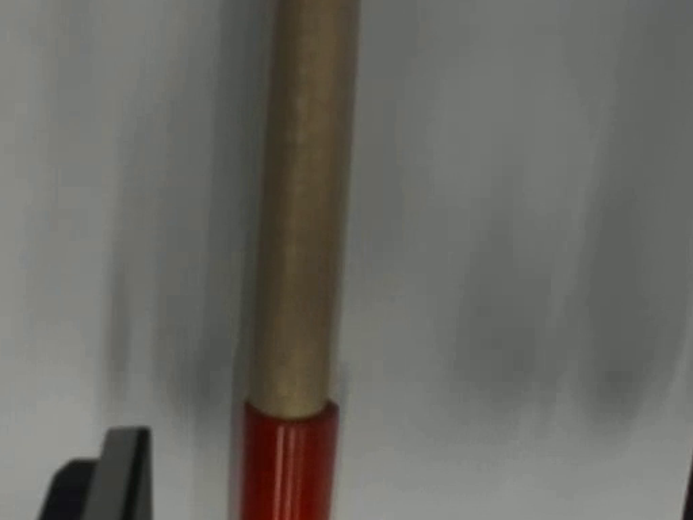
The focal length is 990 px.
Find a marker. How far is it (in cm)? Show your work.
Pixel: (288, 408)
Endpoints: (257, 251), (341, 256)
Apparent size = √((341 - 257)² + (256 - 251)²) = 84 px
Real size ≈ 1.4 cm
Distance from the camera = focal length × real size / apparent size = 990 × 1.4 / 84 = 16.5 cm
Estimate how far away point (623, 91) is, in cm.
16.3
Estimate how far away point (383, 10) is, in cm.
15.9
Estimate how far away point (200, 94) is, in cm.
16.4
